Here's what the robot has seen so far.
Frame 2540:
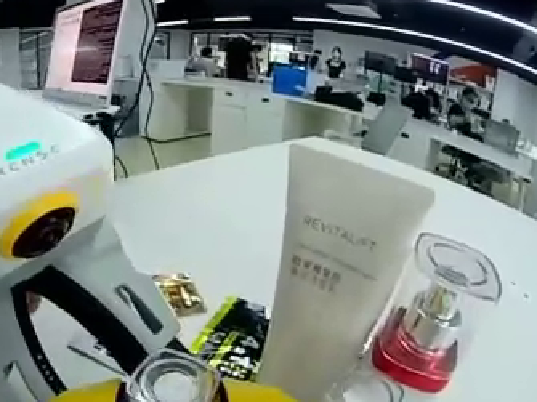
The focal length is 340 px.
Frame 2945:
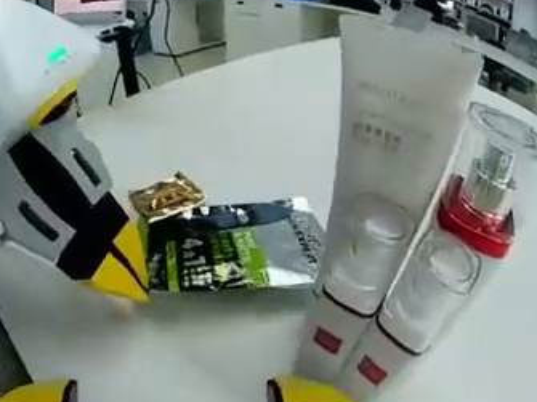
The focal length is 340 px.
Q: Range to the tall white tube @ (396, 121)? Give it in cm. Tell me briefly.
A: Estimated at 13.0 centimetres.
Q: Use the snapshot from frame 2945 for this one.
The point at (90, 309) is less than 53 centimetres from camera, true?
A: yes
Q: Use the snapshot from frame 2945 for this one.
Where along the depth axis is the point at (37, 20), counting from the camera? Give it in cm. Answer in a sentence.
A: Its depth is about 8.8 centimetres.
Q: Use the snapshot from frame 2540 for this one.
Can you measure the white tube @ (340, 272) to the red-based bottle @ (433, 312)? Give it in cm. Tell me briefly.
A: Approximately 4.2 centimetres.
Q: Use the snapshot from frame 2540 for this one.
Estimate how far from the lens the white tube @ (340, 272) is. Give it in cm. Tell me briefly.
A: Roughly 13.1 centimetres.
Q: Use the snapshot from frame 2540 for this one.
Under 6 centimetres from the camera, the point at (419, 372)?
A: no
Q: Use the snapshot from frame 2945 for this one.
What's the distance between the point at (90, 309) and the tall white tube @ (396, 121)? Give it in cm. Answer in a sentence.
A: That's roughly 22.9 centimetres.
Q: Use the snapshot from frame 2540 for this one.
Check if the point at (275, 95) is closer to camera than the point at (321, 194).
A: no
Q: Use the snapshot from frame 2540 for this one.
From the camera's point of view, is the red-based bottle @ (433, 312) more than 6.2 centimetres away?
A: yes
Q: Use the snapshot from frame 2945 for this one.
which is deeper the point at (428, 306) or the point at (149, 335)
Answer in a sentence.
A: It would be the point at (149, 335).
